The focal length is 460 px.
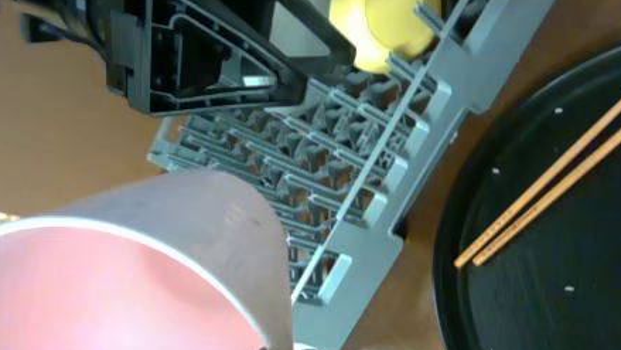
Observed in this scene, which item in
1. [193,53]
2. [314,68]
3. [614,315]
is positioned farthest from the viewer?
[614,315]

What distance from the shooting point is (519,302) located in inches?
15.60

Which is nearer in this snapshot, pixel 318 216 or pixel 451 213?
pixel 451 213

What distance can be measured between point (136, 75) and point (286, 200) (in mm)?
433

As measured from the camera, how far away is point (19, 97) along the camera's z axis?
29.49 inches

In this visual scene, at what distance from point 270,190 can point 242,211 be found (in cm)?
53.5

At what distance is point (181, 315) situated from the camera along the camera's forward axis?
0.505 ft

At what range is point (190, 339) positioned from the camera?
5.85 inches

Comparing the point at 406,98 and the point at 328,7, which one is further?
the point at 328,7

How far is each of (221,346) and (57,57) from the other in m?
0.769

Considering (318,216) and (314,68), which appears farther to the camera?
(318,216)

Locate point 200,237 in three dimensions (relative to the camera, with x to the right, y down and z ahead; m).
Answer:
(-0.021, 0.012, 0.085)

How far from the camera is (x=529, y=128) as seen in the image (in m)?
0.438

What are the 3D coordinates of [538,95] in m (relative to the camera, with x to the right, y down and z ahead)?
(0.204, -0.071, 0.428)

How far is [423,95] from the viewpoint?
44.4 cm

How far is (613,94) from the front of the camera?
0.395m

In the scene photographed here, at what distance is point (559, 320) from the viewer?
0.371m

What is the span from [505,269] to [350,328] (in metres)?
0.186

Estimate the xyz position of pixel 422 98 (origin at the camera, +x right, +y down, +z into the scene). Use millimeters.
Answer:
(105, -71, 445)

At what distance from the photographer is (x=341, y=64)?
272 millimetres

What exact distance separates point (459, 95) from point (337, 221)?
0.548 ft

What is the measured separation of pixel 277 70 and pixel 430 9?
30.5 centimetres

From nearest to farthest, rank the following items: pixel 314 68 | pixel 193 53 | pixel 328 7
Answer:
pixel 193 53
pixel 314 68
pixel 328 7
